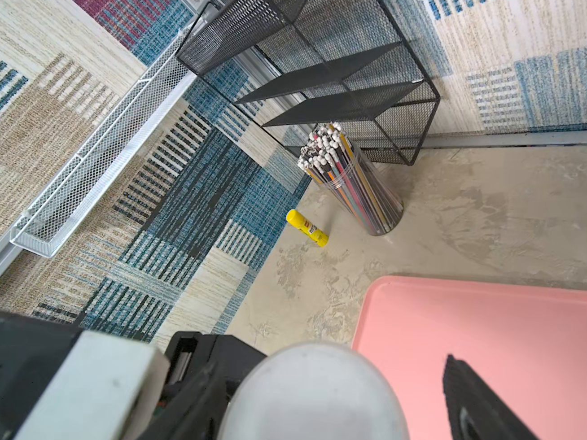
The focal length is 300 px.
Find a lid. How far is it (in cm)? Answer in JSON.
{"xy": [311, 413], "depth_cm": 9.2}
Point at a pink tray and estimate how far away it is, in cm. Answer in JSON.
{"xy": [517, 339], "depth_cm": 32.7}
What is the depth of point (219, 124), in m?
0.683
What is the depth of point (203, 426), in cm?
8.1
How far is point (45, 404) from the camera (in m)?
0.073
